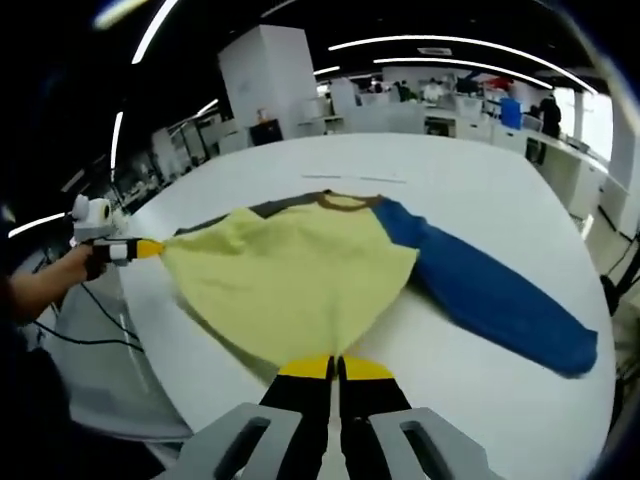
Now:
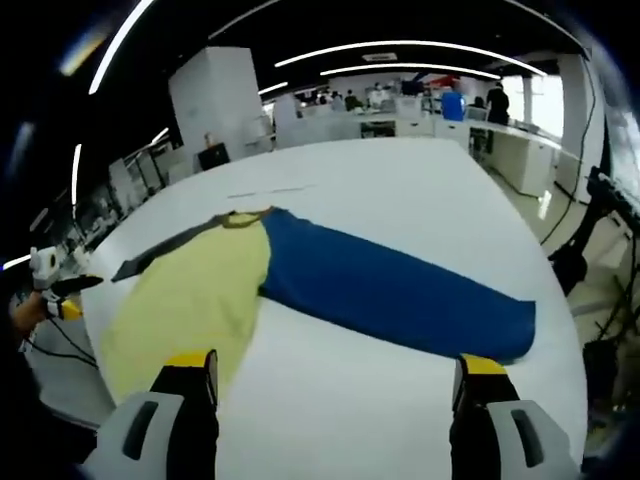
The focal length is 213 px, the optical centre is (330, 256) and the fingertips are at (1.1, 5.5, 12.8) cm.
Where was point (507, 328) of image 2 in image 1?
[576, 348]
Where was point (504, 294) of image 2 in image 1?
[577, 320]
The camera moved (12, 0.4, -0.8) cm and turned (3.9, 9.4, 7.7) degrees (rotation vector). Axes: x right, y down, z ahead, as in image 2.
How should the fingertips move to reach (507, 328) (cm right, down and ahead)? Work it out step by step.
Same point in image 1: (576, 348)
Lens distortion: too large to triangulate
Depth ≈ 14.2 cm
Right of the camera ≈ 16.8 cm
Down from the camera ≈ 6.8 cm
From the fingertips = (right, down, depth) - fingertips = (16.8, 6.8, 14.2) - (1.1, 5.5, 12.8) = (15.7, 1.3, 1.4) cm
If I closed now, would that point be between the fingertips? no
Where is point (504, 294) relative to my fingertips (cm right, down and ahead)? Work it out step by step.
Same point in image 1: (577, 320)
Lens distortion: too large to triangulate
Depth ≈ 16.9 cm
Right of the camera ≈ 18.5 cm
Down from the camera ≈ 4.0 cm
From the fingertips = (right, down, depth) - fingertips = (18.5, 4.0, 16.9) - (1.1, 5.5, 12.8) = (17.4, -1.5, 4.1) cm
If I closed now, would that point be between the fingertips? no
